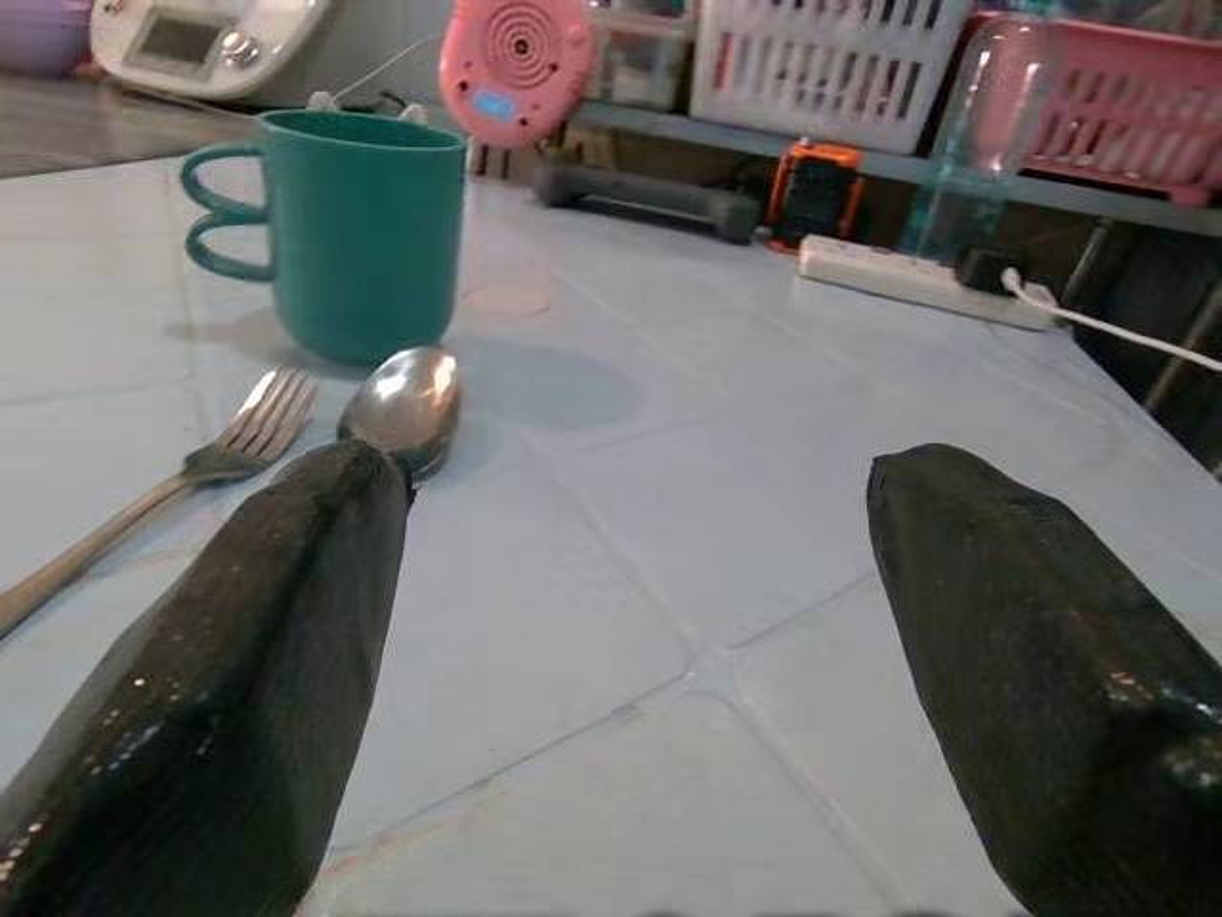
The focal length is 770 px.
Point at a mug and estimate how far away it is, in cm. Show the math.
Position in the image: (363, 230)
Endpoints: (194, 224), (458, 248)
Apparent span = √((458 − 194)² + (248 − 224)²) = 265 px
Actual span ≈ 10.3 cm
Depth = focal length × actual span ÷ apparent span = 770 × 10.3 ÷ 265 = 29.9 cm
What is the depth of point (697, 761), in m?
0.17
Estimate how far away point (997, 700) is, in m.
0.07
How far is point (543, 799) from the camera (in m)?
0.16
